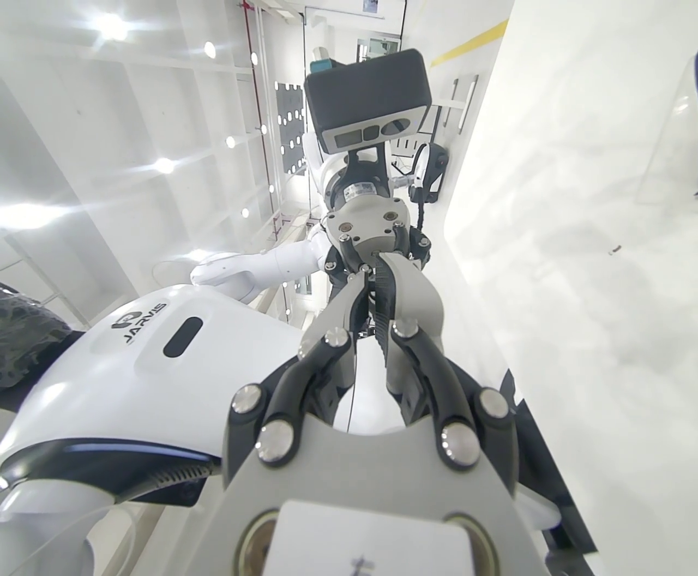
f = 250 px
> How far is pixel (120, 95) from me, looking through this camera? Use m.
3.777m.
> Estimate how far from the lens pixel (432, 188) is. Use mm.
About 2975mm from the camera.
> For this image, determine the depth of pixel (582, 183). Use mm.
That's 265mm.
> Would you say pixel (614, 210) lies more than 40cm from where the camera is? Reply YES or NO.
NO
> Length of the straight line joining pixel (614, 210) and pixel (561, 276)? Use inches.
Straight line: 3.1in.
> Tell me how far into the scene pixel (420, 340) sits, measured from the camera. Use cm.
Estimated at 8.3cm.
